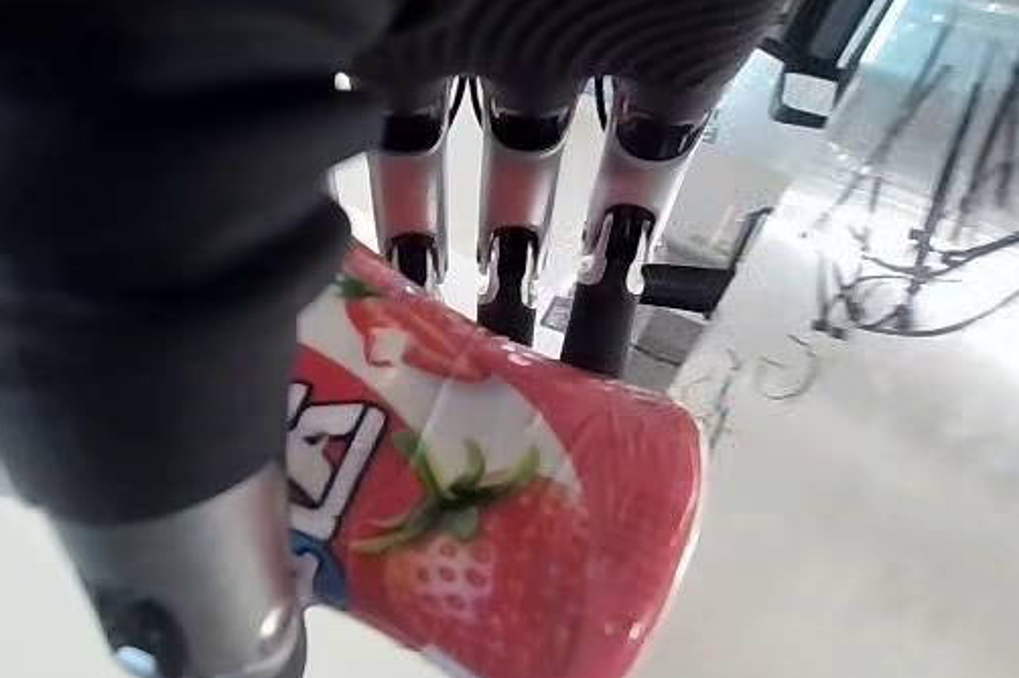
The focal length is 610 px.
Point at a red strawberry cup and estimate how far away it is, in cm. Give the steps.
Position in the image: (494, 498)
Edge pixels: (396, 637), (535, 355)
Size in pixels = sqrt((535 - 396)^2 + (637 - 355)^2) = 314 px
Physical size ≈ 5.0 cm
Distance from the camera = focal length * physical size / size in pixels = 610 * 5.0 / 314 = 9.7 cm
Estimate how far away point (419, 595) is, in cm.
9.2
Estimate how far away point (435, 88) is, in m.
0.127
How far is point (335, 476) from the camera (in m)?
0.094
